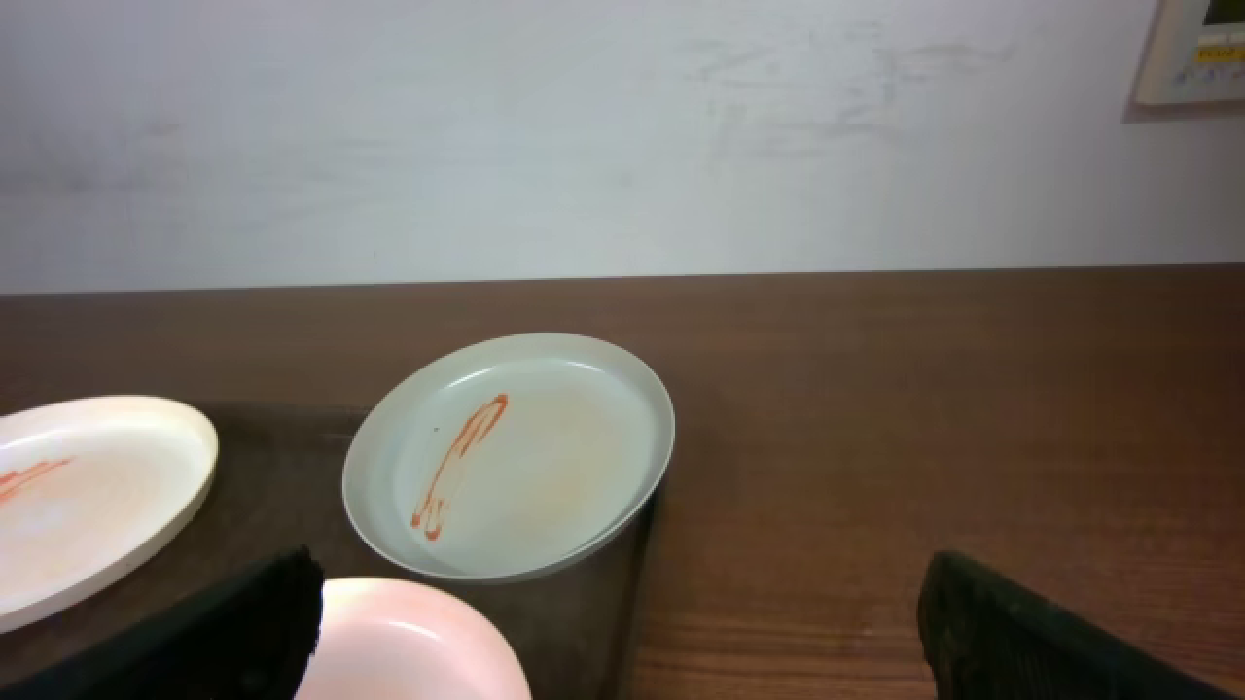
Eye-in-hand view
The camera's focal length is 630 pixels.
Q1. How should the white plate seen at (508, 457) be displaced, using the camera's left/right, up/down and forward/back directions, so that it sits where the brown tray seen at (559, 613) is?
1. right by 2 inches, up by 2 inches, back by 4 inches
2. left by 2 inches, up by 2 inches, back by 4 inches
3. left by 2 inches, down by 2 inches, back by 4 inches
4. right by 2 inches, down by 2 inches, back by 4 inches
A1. 4. right by 2 inches, down by 2 inches, back by 4 inches

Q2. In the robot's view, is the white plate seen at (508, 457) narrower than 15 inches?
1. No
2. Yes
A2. 2. Yes

